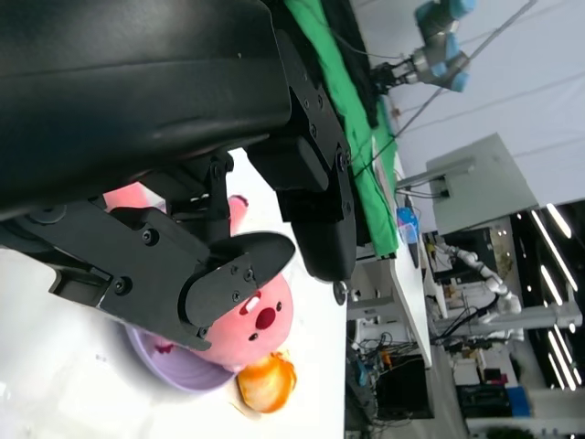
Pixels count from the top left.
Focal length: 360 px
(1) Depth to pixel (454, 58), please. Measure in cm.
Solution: The depth is 124.1 centimeters.
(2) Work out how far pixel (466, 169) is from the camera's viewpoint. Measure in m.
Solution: 1.554 meters or so.
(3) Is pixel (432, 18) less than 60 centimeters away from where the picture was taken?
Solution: No.
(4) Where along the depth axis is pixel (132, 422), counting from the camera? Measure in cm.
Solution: 28.2 centimeters from the camera.
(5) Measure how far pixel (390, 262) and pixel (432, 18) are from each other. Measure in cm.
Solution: About 77.1 centimeters.
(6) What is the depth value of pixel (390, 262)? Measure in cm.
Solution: Roughly 116.5 centimeters from the viewpoint.
